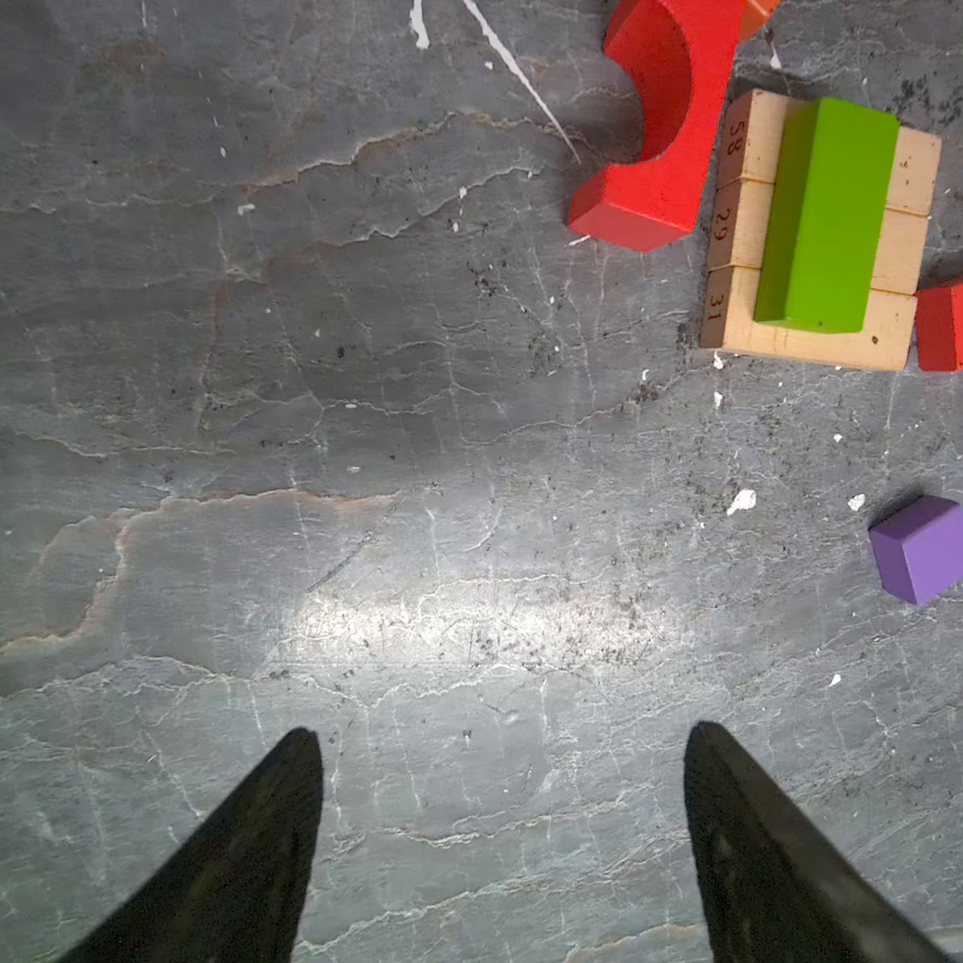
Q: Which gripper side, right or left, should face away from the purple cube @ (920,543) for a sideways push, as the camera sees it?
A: left
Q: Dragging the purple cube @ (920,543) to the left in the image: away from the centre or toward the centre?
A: toward the centre
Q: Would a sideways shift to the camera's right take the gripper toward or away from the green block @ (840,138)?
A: toward
